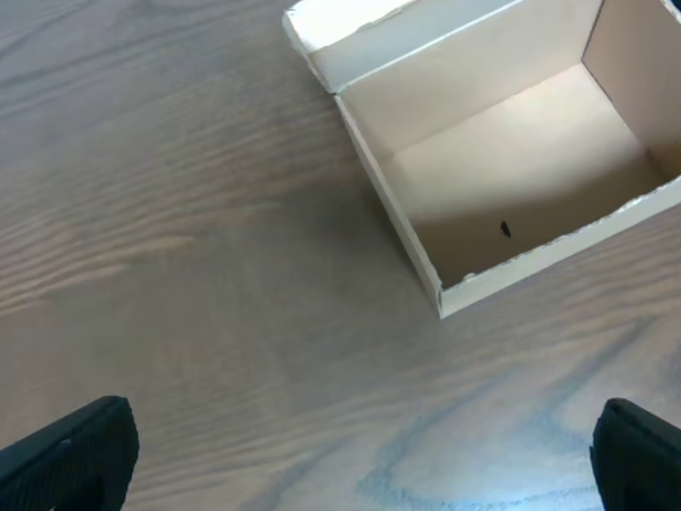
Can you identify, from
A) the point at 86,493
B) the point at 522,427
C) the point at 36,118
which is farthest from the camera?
the point at 36,118

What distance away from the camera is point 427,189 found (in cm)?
37.4

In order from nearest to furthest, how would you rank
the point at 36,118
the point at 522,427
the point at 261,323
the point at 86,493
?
the point at 86,493
the point at 522,427
the point at 261,323
the point at 36,118

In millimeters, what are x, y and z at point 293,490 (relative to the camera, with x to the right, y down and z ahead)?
(-31, 159, 339)

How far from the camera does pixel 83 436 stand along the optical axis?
3.19 inches

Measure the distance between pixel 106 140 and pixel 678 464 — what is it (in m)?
0.481

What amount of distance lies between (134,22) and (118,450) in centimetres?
49.8

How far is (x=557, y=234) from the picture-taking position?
1.131 feet

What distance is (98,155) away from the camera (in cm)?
45.0

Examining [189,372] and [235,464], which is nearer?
[235,464]

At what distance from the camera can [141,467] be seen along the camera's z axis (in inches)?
14.48

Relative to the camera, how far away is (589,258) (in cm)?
33.5

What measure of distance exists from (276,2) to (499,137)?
242 millimetres

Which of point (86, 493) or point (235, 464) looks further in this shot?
point (235, 464)

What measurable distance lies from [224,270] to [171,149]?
0.411 feet

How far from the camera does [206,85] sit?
445 millimetres

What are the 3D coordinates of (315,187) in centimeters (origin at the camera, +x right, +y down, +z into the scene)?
(-2.0, -5.3, 39.5)

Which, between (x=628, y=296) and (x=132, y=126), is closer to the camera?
(x=628, y=296)

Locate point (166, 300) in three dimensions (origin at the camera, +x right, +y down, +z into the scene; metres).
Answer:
(-0.137, 0.035, 0.398)

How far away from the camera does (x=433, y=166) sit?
1.241ft

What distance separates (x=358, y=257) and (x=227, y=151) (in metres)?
0.148

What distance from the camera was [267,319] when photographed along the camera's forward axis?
0.375 m

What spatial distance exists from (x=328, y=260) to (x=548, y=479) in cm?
20.7
